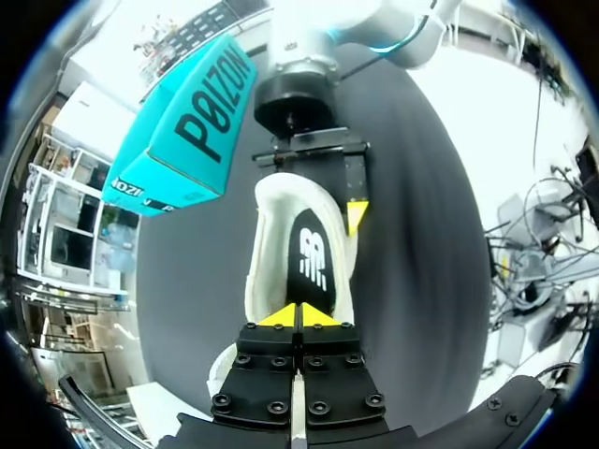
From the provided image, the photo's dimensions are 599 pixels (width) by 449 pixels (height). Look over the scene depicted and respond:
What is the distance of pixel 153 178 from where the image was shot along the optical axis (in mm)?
222

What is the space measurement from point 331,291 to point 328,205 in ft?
0.26

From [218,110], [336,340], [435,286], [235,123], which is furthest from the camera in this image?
[235,123]

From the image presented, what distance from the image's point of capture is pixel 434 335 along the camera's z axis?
0.528 ft

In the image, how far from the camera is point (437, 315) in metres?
0.17

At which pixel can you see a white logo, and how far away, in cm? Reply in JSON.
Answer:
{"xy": [313, 253], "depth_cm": 19.4}

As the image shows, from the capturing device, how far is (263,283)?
0.16 metres

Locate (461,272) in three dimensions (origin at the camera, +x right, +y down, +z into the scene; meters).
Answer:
(0.184, 0.049, 0.166)

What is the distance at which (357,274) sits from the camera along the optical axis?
0.21 m

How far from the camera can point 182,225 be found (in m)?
0.34

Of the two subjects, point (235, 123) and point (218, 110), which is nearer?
point (218, 110)

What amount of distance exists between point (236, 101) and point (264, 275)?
14.15 inches

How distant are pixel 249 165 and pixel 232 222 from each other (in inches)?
3.90

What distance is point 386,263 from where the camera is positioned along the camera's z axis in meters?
0.20

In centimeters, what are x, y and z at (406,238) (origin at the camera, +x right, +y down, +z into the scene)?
(11.9, 1.1, 20.0)

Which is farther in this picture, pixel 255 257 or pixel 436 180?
pixel 436 180

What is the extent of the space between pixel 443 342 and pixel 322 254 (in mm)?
180

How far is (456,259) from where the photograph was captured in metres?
0.17
